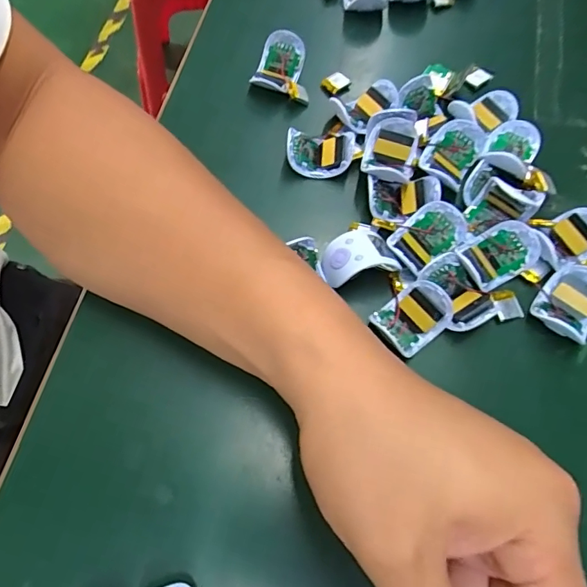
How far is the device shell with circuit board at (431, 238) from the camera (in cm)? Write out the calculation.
Edge pixels: (400, 261), (460, 212)
Physical size ≈ 4.3 cm
Size in the image = √((460 - 400)² + (261 - 212)²) = 77 px
Focal length ≈ 470 px
Depth = focal length · physical size / size in the image = 470 · 4.3 / 77 = 26.2 cm
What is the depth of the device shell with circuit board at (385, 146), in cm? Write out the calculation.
Edge pixels: (391, 109), (391, 182)
Physical size ≈ 4.4 cm
Size in the image = 182 - 109 = 73 px
Depth = focal length · physical size / size in the image = 470 · 4.4 / 73 = 28.3 cm
